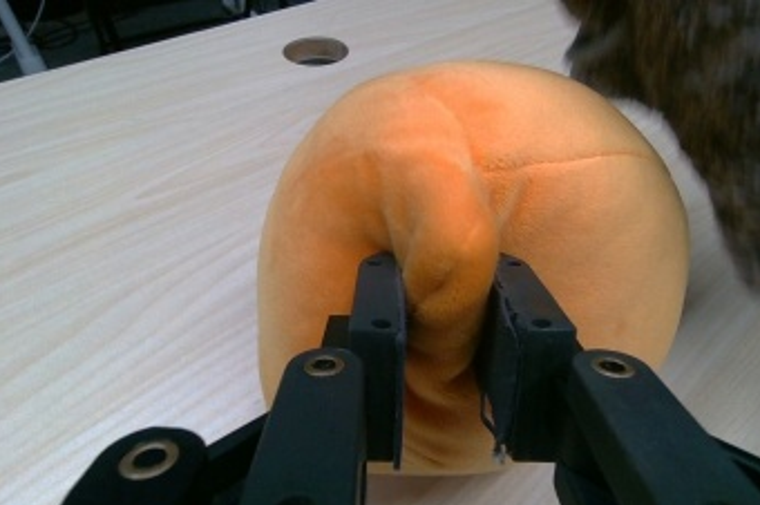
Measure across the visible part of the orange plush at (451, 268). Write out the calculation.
Actual span ≈ 10.5 cm
Edge pixels: (260, 268), (687, 268)
Span in pixels = 687 - 260 = 427 px
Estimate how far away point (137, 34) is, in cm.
146.8
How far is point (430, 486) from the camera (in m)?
0.16
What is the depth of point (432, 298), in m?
0.09
